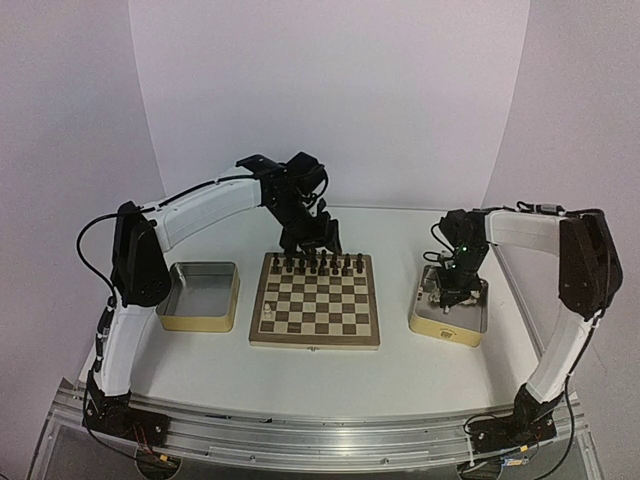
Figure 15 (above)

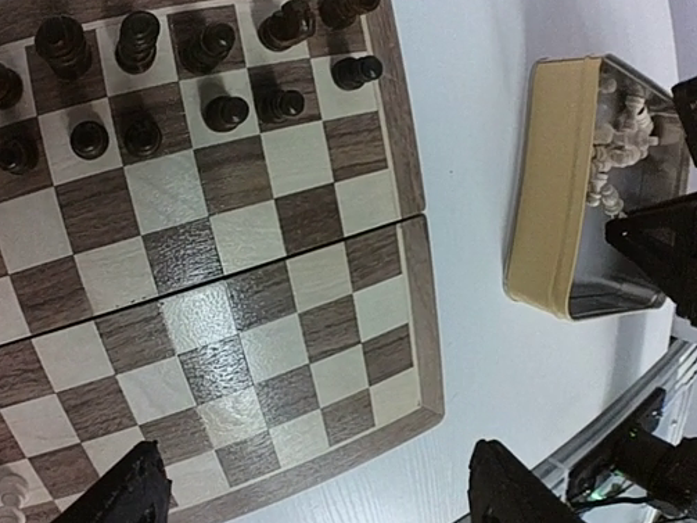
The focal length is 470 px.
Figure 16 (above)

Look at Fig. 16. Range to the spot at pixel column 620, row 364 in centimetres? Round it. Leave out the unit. 46
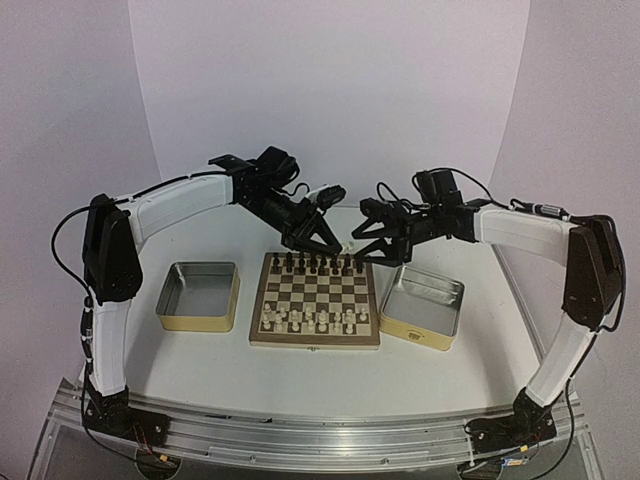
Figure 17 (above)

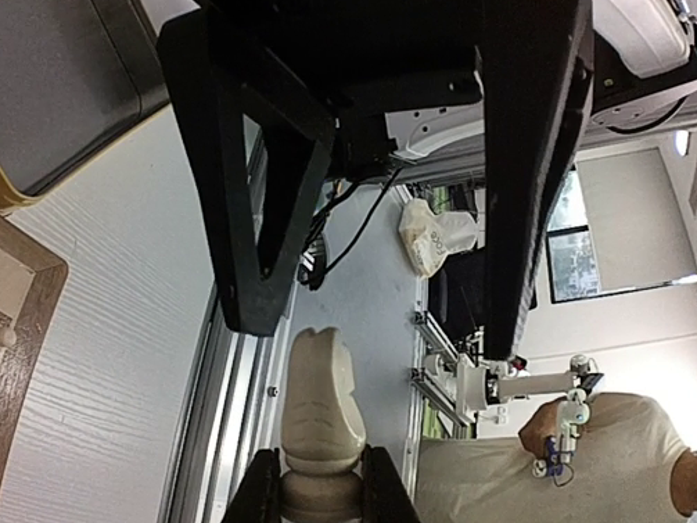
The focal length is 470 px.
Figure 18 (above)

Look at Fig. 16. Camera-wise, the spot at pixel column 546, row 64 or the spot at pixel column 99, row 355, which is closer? spot at pixel column 99, row 355
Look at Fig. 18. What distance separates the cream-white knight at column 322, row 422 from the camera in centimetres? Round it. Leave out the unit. 8
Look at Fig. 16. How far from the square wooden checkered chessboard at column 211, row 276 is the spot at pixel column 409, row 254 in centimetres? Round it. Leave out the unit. 11
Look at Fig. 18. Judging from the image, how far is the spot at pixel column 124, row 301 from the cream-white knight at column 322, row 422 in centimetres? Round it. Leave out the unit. 31
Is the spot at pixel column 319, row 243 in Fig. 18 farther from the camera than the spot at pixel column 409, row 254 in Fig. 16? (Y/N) Y
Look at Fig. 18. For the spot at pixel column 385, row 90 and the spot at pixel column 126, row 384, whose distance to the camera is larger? spot at pixel column 126, row 384
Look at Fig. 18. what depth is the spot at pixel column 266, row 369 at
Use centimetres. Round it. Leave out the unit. 47
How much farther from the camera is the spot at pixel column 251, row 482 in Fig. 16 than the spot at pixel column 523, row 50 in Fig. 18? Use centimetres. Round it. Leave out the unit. 17
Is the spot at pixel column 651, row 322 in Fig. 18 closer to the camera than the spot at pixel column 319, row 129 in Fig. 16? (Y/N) N
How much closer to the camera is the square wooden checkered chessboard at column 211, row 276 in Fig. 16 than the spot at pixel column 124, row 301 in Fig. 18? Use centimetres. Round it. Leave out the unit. 14
